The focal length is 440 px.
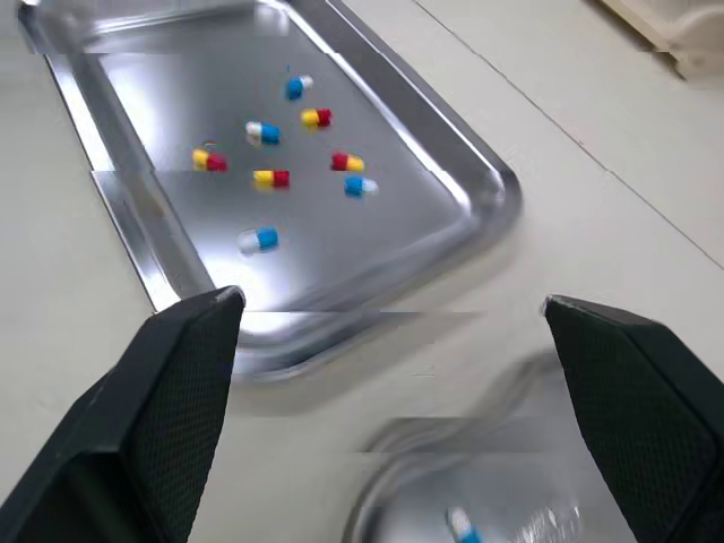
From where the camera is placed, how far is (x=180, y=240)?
0.225 m

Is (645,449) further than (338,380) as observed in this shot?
No

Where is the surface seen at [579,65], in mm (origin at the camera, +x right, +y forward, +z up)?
(188, 378, 180)

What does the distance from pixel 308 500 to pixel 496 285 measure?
142 millimetres

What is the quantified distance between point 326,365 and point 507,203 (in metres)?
0.130

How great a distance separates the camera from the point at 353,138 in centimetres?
28.5

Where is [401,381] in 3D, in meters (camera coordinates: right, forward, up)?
(0.017, 0.200, -0.049)

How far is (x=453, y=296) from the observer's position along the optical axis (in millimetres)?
230

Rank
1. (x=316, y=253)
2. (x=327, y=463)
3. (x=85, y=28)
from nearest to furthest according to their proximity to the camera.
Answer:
(x=327, y=463) < (x=316, y=253) < (x=85, y=28)

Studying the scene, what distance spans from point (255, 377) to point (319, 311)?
0.140ft

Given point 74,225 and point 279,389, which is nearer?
point 279,389

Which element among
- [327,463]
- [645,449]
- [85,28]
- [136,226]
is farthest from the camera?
[85,28]

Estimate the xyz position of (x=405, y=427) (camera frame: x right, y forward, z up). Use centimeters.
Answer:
(1.8, 18.9, -6.6)

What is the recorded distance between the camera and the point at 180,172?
0.248 metres

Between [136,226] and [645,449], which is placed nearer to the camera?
[645,449]

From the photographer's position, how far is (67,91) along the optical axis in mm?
237

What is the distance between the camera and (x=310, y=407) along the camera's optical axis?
0.612ft

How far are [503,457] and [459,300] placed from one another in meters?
0.078

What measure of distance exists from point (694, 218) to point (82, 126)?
1.238 ft

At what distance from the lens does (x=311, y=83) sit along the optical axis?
30.7cm

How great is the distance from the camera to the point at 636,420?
0.070 m

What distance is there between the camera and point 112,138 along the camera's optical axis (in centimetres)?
24.8

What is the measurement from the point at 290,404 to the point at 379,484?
0.048m
